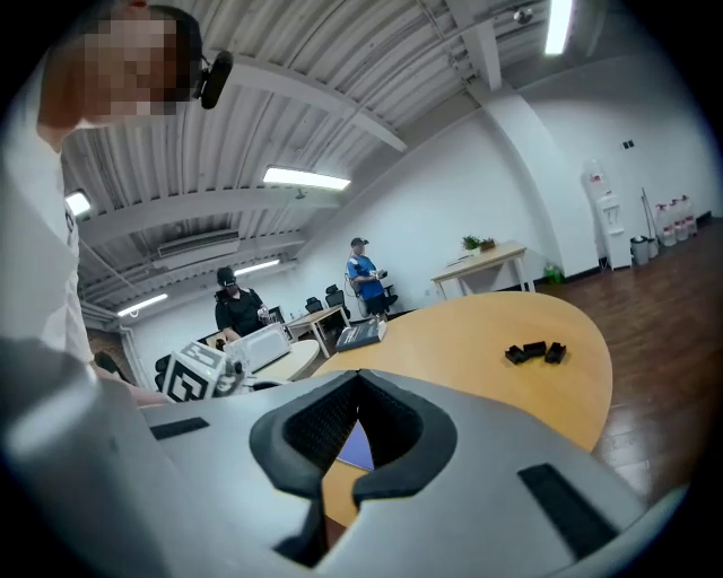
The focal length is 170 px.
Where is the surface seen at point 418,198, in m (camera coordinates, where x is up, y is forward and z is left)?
(1.422, 2.492, -0.938)

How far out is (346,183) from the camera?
2193 millimetres

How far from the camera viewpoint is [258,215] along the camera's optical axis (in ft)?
9.558

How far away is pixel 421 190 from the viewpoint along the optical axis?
241.2 cm

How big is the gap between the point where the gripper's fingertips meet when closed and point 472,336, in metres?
0.537

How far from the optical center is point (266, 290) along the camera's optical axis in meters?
4.794

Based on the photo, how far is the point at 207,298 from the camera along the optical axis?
3.824 metres

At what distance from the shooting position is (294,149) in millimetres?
1839

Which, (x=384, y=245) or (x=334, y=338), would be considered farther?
(x=334, y=338)

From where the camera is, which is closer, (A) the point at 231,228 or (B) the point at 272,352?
(B) the point at 272,352

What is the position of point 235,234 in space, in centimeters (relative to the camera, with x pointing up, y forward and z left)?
(94.4, 262.1, 224.9)

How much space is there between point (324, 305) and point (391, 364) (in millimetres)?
4642

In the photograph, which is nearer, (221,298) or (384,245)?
(221,298)

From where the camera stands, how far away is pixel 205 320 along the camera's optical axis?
3.695 m

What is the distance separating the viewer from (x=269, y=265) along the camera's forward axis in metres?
4.597

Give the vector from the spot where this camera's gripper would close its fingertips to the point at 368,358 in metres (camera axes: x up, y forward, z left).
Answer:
(-0.245, 0.568, -0.043)

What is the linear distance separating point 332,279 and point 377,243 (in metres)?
1.722

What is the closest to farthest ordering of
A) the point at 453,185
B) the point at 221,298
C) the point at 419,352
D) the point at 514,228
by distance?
1. the point at 419,352
2. the point at 221,298
3. the point at 514,228
4. the point at 453,185

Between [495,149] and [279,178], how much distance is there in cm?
275.1

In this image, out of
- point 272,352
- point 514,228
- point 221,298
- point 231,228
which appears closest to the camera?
point 272,352

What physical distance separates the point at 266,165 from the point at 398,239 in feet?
7.846

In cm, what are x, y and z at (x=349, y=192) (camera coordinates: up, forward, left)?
(190.4, 320.1, 21.2)

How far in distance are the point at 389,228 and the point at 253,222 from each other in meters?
2.736

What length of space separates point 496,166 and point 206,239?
14.824 feet

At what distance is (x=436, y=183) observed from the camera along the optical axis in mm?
2237

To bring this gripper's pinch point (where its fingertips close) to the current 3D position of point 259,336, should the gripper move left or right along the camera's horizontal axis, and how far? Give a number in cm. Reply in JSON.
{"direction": "left", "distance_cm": 72.2}

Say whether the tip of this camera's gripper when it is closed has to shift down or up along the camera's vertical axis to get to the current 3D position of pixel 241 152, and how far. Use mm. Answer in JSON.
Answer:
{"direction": "up", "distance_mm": 1642}
